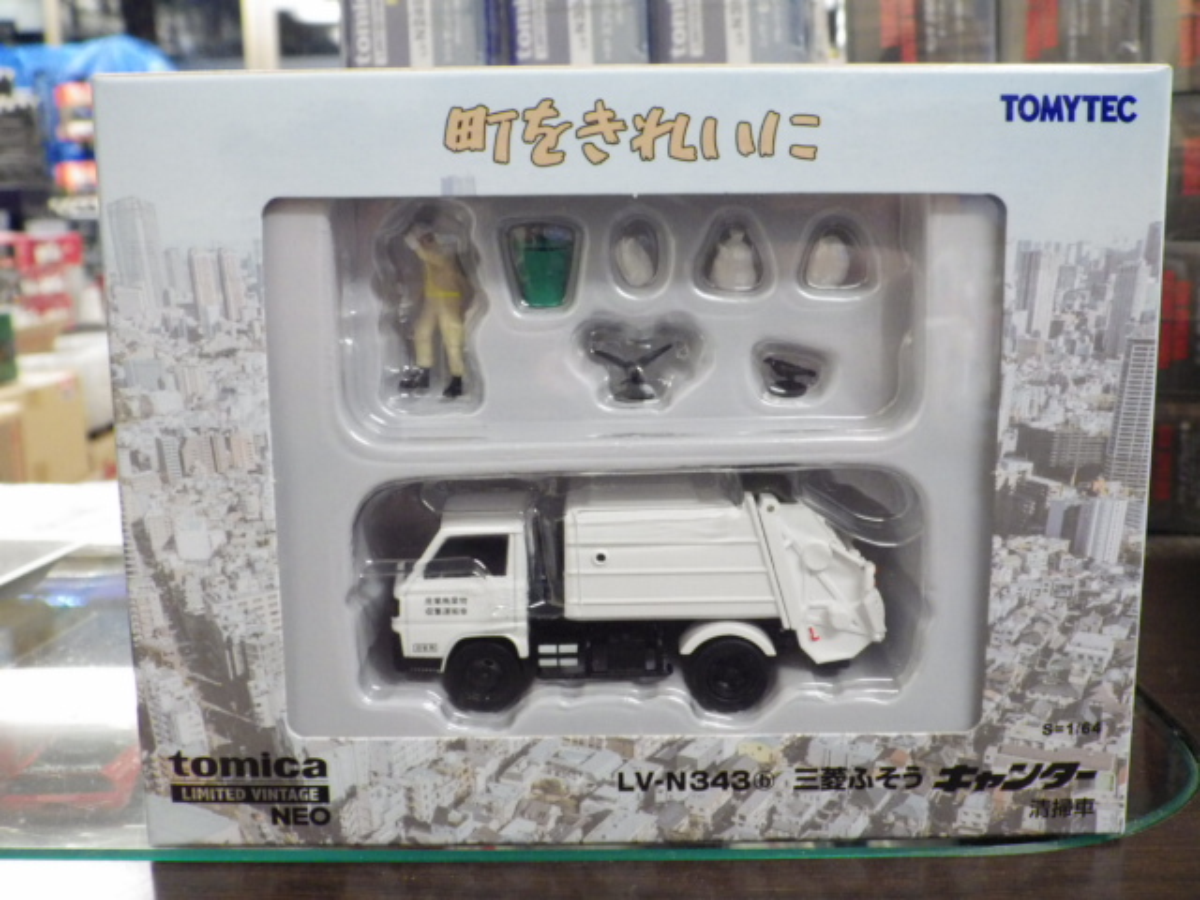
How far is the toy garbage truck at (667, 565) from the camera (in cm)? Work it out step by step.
Opposite edges: (392, 594), (882, 594)
Real size ≈ 8.2 cm
Size in the image = 882 − 392 = 490 px
Focal length ≈ 1420 px
Distance from the camera = focal length × real size ÷ size in the image = 1420 × 8.2 ÷ 490 = 23.8 cm
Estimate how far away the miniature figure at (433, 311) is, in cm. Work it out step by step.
Opposite edges: (426, 221), (419, 391)
Real size ≈ 2.7 cm
Size in the image = √((426 − 419)² + (391 − 221)²) = 170 px
Distance from the camera = focal length × real size ÷ size in the image = 1420 × 2.7 ÷ 170 = 22.6 cm
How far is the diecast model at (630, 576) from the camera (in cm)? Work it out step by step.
Opposite edges: (394, 597), (883, 597)
Real size ≈ 8.2 cm
Size in the image = 883 − 394 = 489 px
Distance from the camera = focal length × real size ÷ size in the image = 1420 × 8.2 ÷ 489 = 23.8 cm
